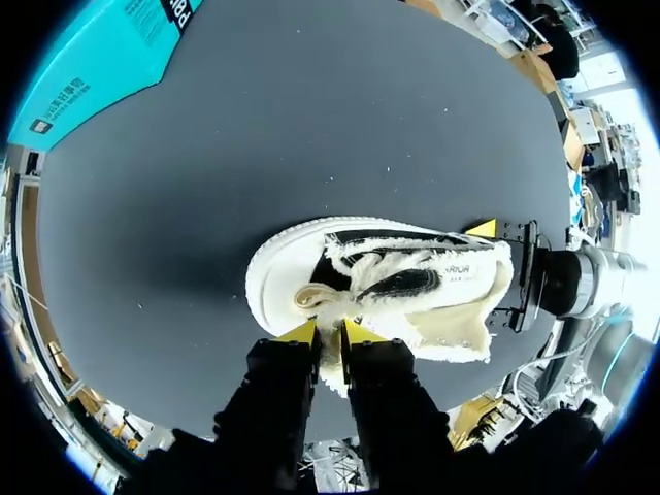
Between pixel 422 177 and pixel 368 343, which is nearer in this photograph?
pixel 368 343

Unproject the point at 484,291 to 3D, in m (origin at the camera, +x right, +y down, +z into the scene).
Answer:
(0.164, 0.053, 0.189)

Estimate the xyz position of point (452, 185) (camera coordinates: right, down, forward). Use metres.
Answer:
(0.130, -0.061, 0.205)

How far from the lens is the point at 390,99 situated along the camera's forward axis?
185 millimetres

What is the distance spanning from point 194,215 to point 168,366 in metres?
0.182

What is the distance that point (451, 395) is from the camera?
0.244 metres

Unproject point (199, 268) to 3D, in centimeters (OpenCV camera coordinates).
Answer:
(-11.9, 2.4, 16.9)

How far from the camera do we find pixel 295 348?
87mm

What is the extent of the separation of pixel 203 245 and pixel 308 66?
202 mm

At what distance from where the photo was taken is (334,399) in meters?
0.205

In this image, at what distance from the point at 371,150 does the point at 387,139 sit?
0.021m

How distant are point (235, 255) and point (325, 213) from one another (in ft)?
0.280

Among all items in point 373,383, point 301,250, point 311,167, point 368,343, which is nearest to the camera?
point 373,383

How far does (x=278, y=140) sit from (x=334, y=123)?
0.174 feet

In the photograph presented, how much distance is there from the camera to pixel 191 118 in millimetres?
153

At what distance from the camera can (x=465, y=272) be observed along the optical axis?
0.185m

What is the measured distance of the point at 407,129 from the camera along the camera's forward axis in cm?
19.0

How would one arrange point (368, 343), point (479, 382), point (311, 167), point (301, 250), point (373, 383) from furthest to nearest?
point (479, 382) → point (311, 167) → point (301, 250) → point (368, 343) → point (373, 383)

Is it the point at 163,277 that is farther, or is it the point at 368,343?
the point at 163,277

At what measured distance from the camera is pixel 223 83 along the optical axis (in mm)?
155

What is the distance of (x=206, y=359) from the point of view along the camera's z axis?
0.577 feet

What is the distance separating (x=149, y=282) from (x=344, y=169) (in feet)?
0.730
